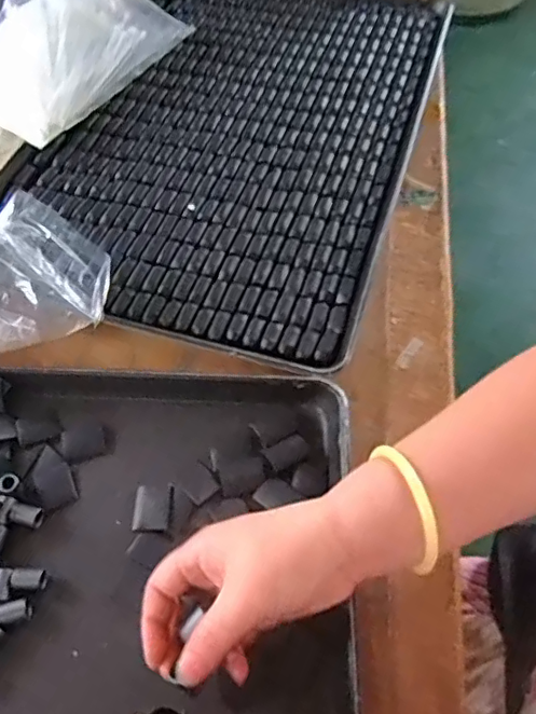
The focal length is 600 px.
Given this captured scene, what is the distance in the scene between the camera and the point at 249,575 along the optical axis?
1.047 feet

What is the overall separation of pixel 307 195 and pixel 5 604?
433 mm

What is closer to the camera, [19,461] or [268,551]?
[268,551]

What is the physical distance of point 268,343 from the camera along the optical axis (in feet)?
1.626

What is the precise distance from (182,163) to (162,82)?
5.90 inches

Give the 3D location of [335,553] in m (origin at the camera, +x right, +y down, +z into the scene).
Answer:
(0.034, 0.101, 0.321)

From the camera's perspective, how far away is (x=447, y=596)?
415 millimetres

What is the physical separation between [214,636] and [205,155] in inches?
18.52

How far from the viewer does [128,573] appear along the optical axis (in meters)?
0.405

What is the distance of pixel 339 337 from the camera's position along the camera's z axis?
1.643 ft

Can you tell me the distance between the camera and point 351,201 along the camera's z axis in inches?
23.03

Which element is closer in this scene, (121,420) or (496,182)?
(121,420)

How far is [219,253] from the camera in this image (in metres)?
0.548

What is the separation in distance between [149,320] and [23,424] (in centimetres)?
13.2

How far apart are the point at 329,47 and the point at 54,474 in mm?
594

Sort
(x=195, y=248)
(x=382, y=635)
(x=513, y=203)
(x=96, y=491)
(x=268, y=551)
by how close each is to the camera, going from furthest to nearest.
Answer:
(x=513, y=203)
(x=195, y=248)
(x=96, y=491)
(x=382, y=635)
(x=268, y=551)

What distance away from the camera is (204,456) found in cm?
45.0

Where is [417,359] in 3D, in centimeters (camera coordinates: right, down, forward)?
(12.5, 0.2, 52.2)

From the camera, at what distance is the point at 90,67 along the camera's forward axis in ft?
2.134

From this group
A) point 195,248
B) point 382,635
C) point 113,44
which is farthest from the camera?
point 113,44

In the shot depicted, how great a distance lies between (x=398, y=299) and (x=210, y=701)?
35.4cm

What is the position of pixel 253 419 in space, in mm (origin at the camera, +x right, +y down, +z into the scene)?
(-12, 47, 464)

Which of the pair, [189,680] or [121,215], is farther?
[121,215]
